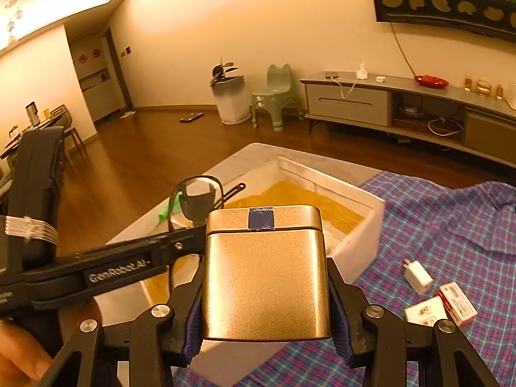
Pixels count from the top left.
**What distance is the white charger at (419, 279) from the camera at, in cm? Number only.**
29.8

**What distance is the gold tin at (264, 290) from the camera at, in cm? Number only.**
8.1

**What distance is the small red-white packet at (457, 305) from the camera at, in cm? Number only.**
24.9

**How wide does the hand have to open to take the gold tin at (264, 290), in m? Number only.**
0.043

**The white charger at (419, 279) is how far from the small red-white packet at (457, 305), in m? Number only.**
0.074

